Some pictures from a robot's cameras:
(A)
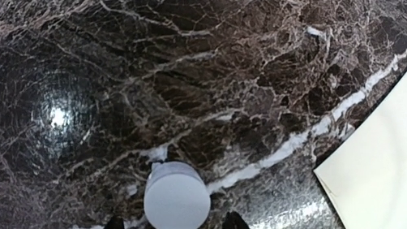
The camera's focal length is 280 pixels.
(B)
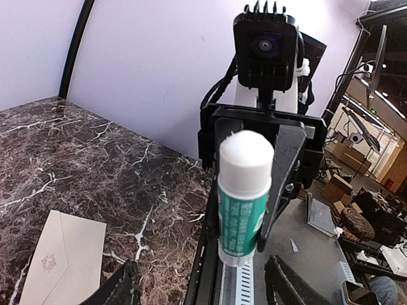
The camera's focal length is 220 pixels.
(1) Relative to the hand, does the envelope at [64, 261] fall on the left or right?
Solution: left
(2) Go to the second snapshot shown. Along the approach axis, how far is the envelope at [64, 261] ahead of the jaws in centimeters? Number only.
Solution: 10.6
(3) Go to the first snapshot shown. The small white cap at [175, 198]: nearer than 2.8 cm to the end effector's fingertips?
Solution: yes
